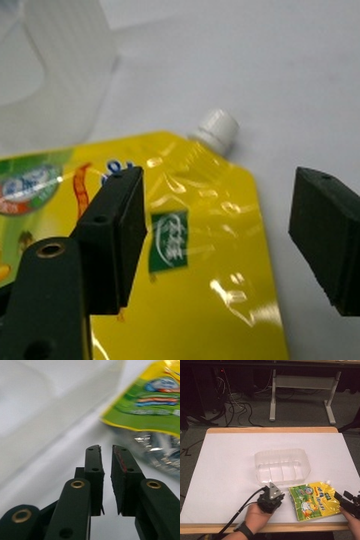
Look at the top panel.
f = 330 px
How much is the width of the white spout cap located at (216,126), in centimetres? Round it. 2 centimeters
